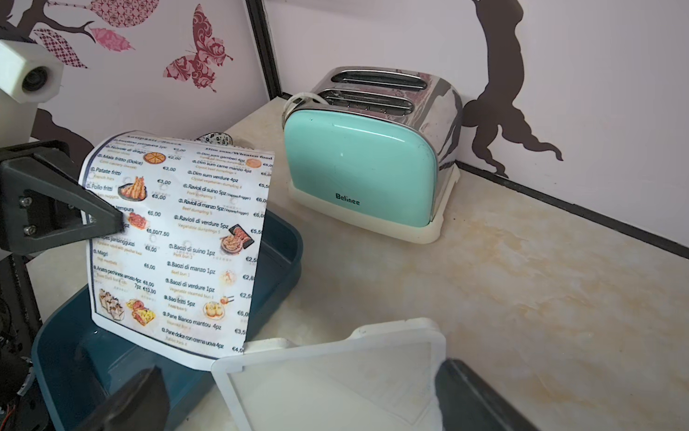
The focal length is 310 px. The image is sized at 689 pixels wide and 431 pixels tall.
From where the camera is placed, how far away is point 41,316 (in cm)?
48.4

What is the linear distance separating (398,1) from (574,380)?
22.77 inches

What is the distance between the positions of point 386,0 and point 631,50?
35.8cm

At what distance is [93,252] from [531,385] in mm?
466

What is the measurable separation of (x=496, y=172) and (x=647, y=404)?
0.37 meters

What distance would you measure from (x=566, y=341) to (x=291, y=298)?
0.35 meters

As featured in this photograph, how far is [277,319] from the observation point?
0.46 m

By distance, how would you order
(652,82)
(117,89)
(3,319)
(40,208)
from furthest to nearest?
(117,89) > (3,319) > (652,82) > (40,208)

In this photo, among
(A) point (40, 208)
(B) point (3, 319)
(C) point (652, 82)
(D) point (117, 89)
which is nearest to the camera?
(A) point (40, 208)

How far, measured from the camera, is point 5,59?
163 mm

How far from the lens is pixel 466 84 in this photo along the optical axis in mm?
585

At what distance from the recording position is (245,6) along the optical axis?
0.77 m

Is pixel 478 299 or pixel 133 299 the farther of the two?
pixel 478 299

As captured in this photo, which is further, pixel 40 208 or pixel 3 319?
pixel 3 319

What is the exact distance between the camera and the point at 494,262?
499 millimetres

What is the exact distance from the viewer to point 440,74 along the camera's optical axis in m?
0.60

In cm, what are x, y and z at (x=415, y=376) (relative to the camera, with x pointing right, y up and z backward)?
(5.0, -11.0, -24.4)

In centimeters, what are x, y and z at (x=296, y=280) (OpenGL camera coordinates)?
(-7.5, -9.0, -46.5)

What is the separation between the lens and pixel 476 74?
566mm

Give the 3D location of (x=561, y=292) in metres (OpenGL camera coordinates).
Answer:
(0.283, -0.094, -0.464)

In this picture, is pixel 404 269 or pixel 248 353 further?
pixel 404 269

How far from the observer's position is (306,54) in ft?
2.54

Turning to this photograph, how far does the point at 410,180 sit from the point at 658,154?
33.8 cm
